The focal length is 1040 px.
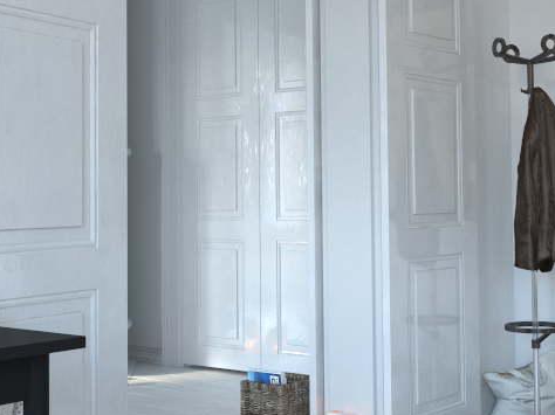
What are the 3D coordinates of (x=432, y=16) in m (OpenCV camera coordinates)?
(0.63, -0.77, 4.14)

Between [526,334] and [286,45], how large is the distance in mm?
2100

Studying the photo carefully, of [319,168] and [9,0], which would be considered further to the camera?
[319,168]

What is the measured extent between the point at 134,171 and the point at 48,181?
4006 mm

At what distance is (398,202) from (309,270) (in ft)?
1.55

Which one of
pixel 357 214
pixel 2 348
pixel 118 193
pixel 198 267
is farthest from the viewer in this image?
pixel 198 267

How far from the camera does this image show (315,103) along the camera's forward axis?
4140mm

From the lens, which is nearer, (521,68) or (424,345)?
(424,345)

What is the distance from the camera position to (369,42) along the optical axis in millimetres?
3965

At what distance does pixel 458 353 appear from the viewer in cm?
429

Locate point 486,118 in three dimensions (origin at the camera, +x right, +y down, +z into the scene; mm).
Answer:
(946, -402, 4642)

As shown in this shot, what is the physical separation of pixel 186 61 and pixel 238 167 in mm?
773

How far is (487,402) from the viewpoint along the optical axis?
181 inches

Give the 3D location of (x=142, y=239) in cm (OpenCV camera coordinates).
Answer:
(-85, 20, 663)

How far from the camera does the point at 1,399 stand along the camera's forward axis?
188 centimetres

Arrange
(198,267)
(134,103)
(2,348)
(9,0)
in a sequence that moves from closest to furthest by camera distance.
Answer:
(2,348) < (9,0) < (198,267) < (134,103)

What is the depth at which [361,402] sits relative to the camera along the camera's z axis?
401cm

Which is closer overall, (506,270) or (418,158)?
(418,158)

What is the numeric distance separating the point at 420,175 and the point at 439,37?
1.95 feet

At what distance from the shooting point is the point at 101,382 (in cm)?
286

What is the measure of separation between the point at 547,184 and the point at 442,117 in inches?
19.8

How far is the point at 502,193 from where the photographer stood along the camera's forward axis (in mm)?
4750

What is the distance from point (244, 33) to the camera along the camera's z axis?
19.6 feet
